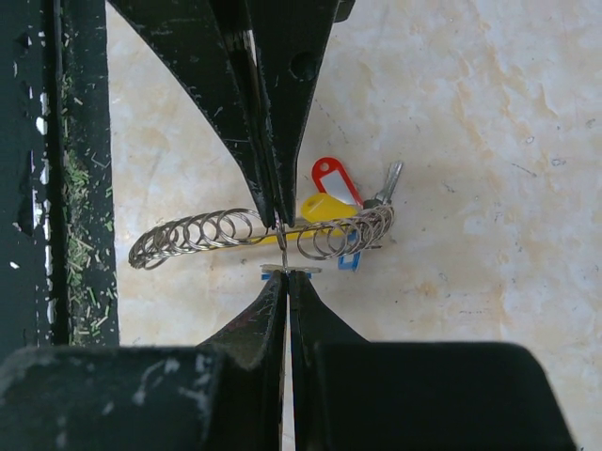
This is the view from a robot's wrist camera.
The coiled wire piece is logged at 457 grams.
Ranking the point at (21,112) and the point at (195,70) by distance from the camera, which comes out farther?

The point at (21,112).

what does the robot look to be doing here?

picking up or handling tagged keys

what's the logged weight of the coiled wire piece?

457 grams

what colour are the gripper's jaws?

black

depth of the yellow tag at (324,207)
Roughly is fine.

Approximately 9 inches.

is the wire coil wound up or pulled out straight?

wound in loops

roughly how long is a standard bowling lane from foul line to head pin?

about 18 m (60 ft)

